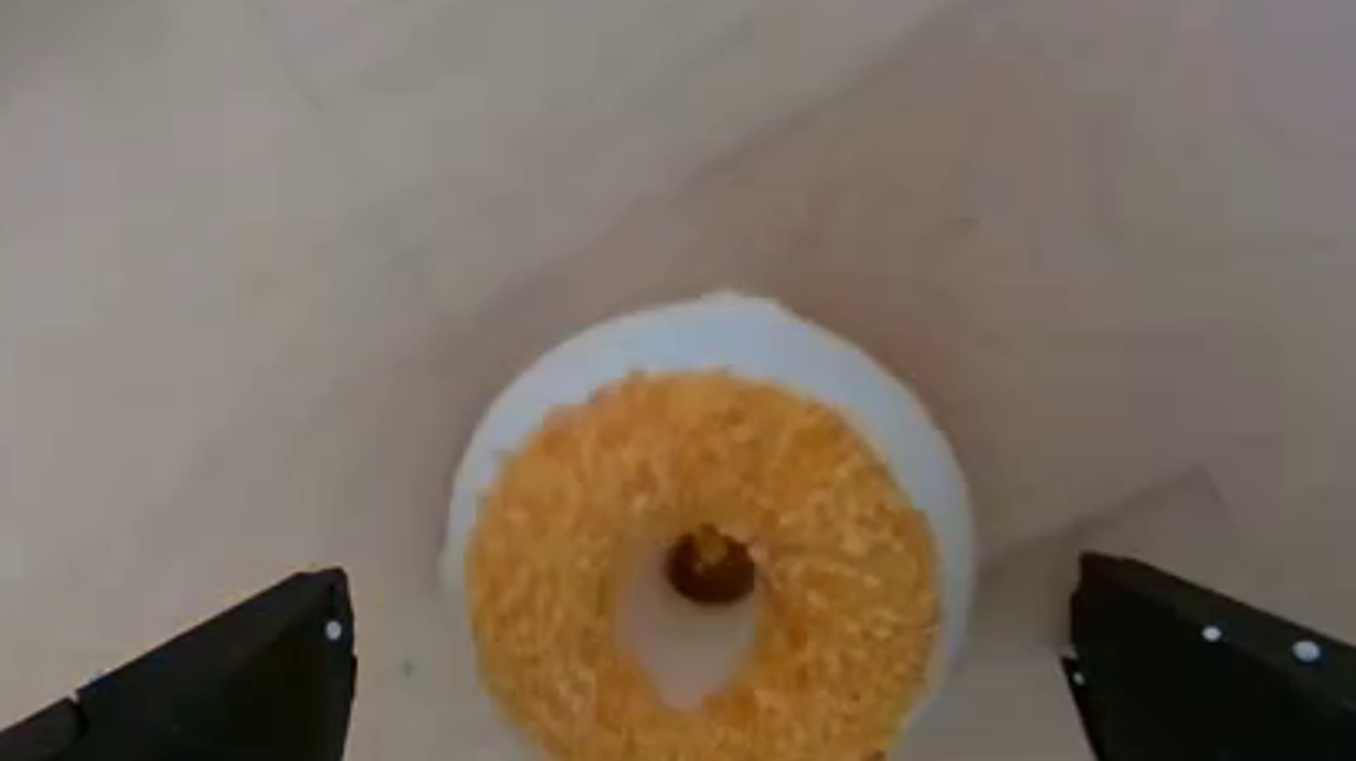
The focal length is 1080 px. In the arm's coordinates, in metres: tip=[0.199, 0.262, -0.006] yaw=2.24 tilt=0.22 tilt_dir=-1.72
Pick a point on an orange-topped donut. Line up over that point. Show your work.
Orange-topped donut: pixel (702, 590)
Where the gripper would land: (703, 588)
Gap right in the picture ≈ 0.001 m
Gap up in the picture ≈ 0.007 m
Picture right, in the arm's axes = (cos(yaw), sin(yaw)) = (cos(2.24), sin(2.24)) = (-0.620, 0.784)
Picture up, in the arm's axes = (-sin(yaw), cos(yaw)) = (-0.784, -0.620)
Move = gap right × picture right + gap up × picture up = 0.001 × (-0.620, 0.784) + 0.007 × (-0.784, -0.620) = (-0.006, -0.004) m
Goal = tip + move = (0.199, 0.262) + (-0.006, -0.004) = (0.193, 0.258) m
Distance to move = √((-0.006)² + (-0.004)²) = 0.007 m
Already lined up (within 0.02 m)? 0.007 < 0.02, so yes
